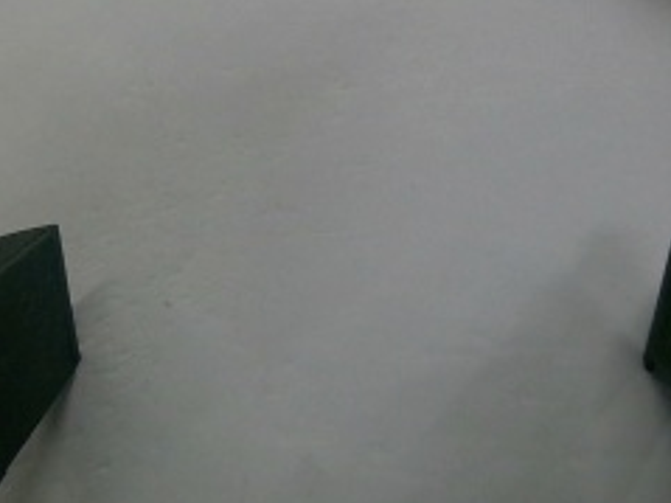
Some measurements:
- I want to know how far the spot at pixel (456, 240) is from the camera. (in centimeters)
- 10.8 cm.
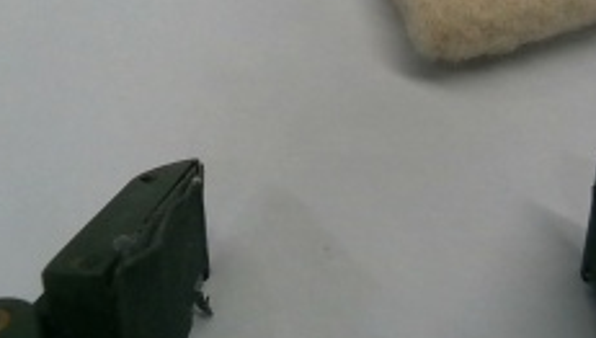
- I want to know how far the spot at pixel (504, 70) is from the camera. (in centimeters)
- 12.5 cm.
